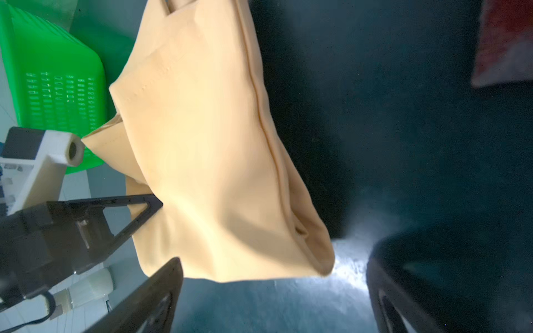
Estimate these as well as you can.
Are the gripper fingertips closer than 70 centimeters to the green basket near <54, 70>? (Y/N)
Y.
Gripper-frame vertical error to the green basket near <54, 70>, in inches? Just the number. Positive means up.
3.0
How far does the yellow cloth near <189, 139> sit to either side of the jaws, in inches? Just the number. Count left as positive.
2.4
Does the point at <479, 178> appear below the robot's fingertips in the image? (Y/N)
N.
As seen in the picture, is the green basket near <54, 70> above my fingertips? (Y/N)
Y.
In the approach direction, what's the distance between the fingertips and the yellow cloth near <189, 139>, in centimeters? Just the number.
7.1
